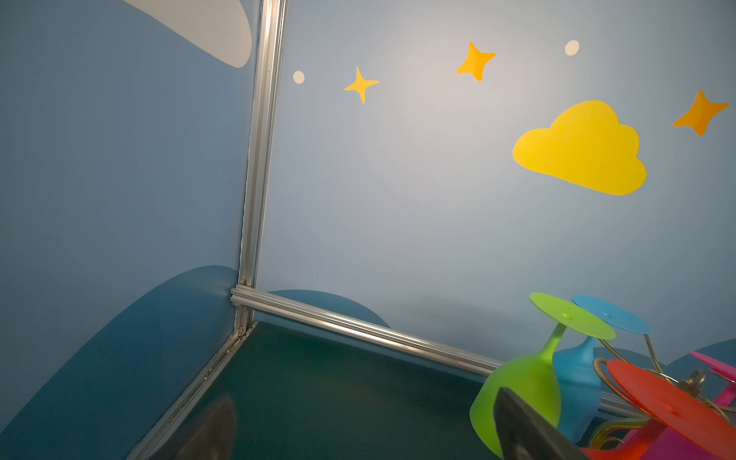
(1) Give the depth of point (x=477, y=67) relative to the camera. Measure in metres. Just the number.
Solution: 0.449
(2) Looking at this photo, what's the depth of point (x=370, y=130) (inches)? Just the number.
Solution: 19.8
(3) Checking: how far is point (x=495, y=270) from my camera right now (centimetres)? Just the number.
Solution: 57.0
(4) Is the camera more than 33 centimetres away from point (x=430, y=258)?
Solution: Yes
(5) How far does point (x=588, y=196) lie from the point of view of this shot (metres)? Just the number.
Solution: 0.502
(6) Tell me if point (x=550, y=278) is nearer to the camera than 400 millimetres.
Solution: No
